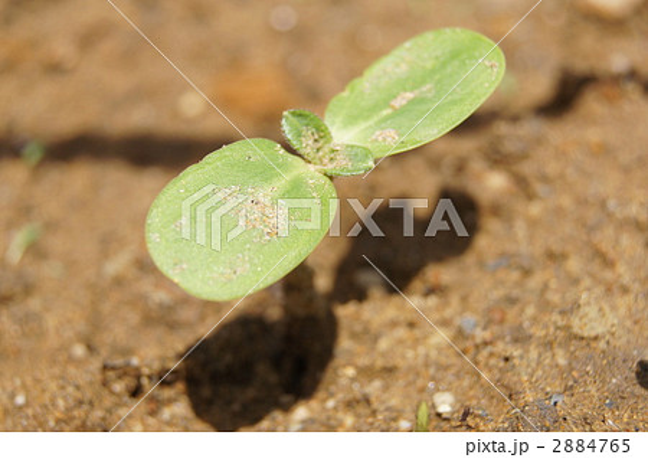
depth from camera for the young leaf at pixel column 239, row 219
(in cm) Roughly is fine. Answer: 12
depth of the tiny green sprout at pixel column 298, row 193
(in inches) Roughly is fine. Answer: 5
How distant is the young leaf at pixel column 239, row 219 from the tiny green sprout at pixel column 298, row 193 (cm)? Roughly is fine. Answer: 1
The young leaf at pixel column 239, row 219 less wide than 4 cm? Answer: yes
